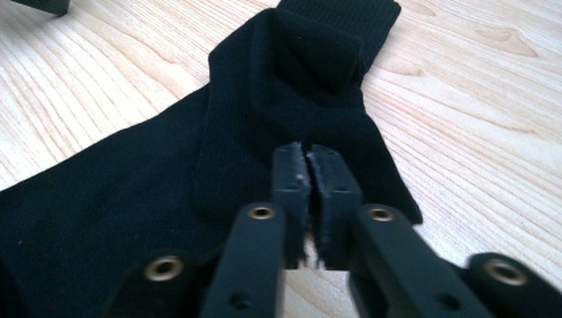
What distance is the spot at pixel [130, 184] from the camera at (metres)? Round it. Return JSON.
Answer: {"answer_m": 0.12}
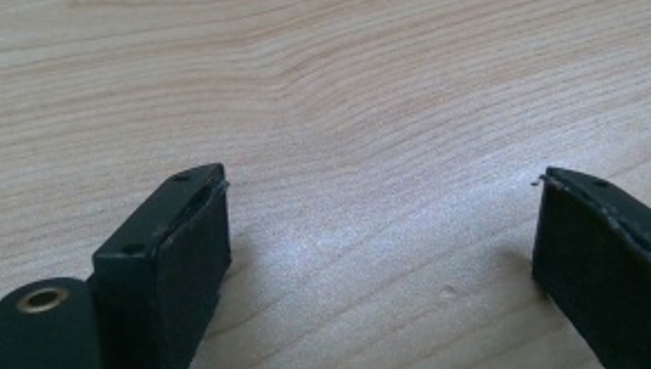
What distance is the spot at pixel [638, 81] from the camera at (metres)? Round it. Return JSON.
Answer: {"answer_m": 0.13}
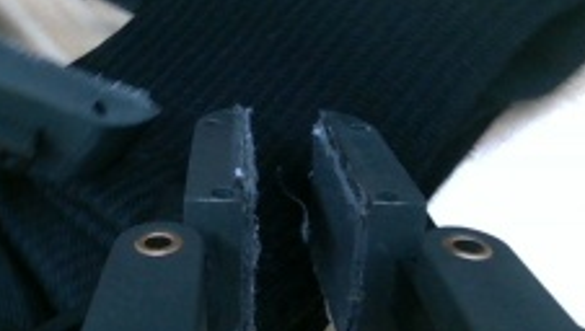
What distance is the spot at pixel [366, 21] from the camera at (metres)? Round it. Return JSON.
Answer: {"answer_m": 0.12}
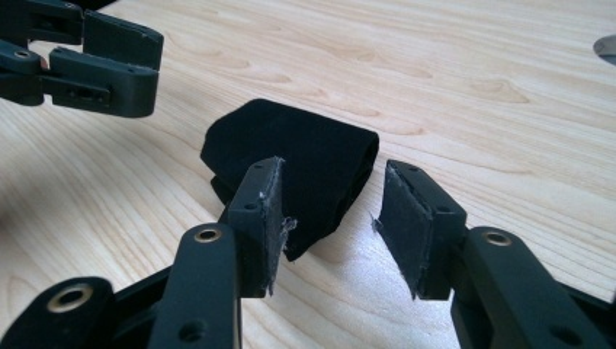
What distance is the spot at pixel [515, 154] from the camera at (metres)? Round it. Return JSON.
Answer: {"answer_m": 0.19}
